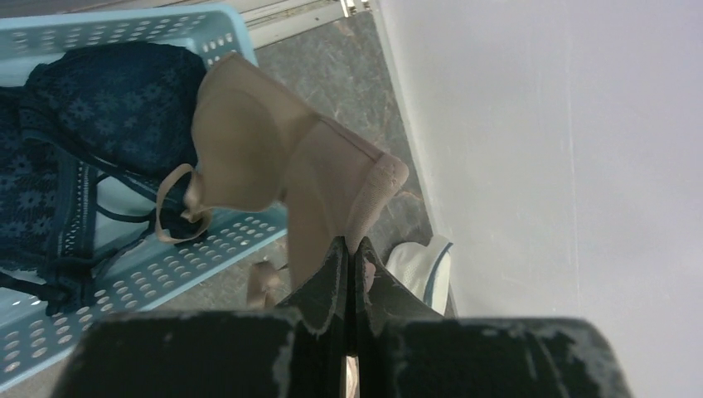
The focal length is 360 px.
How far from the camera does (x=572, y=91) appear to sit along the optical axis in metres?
0.424

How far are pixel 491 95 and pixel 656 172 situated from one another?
8.40 inches

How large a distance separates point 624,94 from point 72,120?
53.3 centimetres

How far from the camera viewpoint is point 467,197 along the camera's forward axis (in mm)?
621

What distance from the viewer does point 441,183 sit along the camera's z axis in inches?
25.26

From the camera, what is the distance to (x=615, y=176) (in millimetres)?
442

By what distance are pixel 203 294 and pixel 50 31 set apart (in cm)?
26.9

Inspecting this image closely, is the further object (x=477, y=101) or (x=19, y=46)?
(x=477, y=101)

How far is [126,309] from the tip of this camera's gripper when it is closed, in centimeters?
23.2

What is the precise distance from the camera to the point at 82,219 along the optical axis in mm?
302

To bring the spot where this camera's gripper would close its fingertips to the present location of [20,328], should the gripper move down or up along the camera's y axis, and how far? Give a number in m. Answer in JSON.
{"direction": "down", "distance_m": 0.081}

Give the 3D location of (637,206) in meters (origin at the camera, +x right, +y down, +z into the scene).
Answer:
(0.351, 0.007, 0.443)

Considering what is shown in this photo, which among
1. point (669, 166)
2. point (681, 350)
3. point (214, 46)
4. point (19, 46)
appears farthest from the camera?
point (681, 350)

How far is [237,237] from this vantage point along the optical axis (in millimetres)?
355

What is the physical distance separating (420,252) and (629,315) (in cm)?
32.3

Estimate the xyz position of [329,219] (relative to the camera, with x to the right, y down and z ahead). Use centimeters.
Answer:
(-1.2, 0.8, 15.2)

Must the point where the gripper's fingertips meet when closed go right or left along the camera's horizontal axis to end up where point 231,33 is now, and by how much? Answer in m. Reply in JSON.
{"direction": "left", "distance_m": 0.105}

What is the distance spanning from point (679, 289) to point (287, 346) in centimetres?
61.8

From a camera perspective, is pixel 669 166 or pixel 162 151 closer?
pixel 162 151

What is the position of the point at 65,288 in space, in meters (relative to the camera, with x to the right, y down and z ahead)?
(-0.232, 0.071, 0.282)

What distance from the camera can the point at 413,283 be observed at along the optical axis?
539 mm

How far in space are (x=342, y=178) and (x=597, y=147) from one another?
0.423 metres

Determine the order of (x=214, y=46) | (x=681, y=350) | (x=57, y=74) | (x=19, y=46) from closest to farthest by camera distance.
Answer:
1. (x=19, y=46)
2. (x=57, y=74)
3. (x=214, y=46)
4. (x=681, y=350)

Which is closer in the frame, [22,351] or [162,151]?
[22,351]

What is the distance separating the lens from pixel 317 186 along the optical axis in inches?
6.32

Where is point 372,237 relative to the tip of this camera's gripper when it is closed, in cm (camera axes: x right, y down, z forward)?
(2.6, 4.0, 41.8)

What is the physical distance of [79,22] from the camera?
23.1 cm
